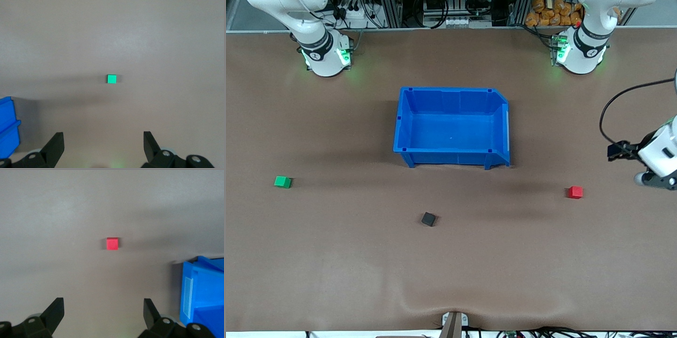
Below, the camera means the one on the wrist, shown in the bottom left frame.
tell me up or down in the wrist image to point at the red cube at (x=112, y=243)
=> up
From the tips of the fingers, how far forward along the approach axis is the red cube at (x=112, y=243)? Roughly is fine.
=> 10 in
